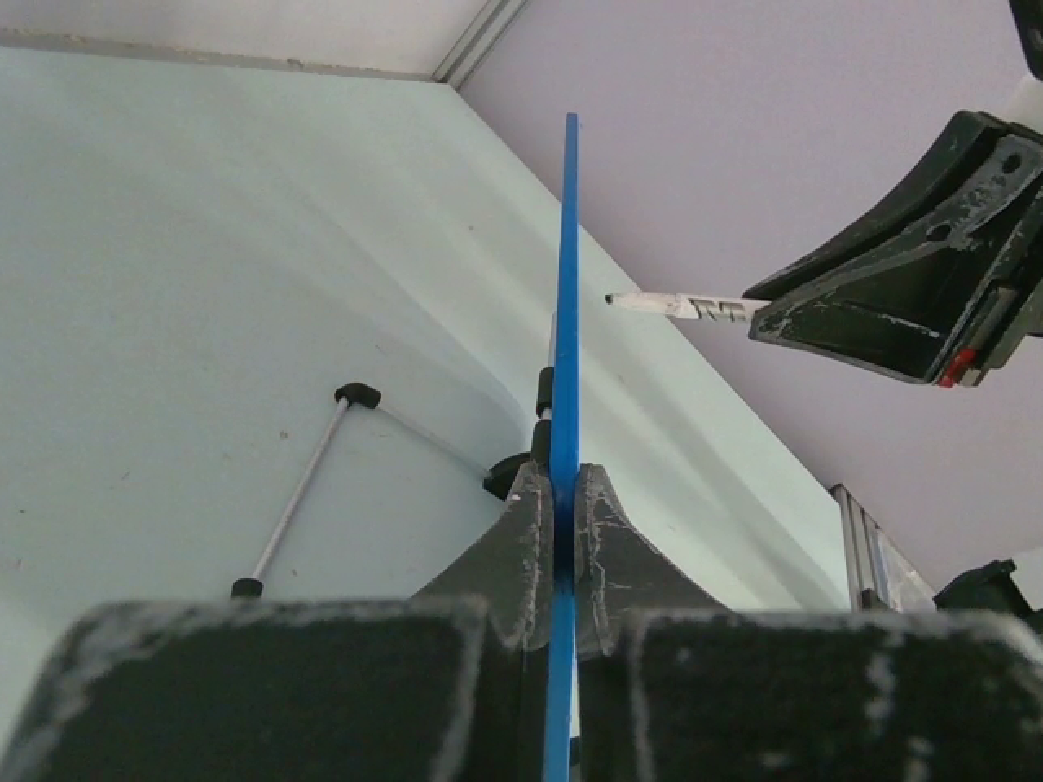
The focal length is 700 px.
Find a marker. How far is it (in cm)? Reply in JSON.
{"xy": [675, 305], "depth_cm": 29.3}
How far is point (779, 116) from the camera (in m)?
0.785
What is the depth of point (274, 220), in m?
0.433
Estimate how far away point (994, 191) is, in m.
0.258
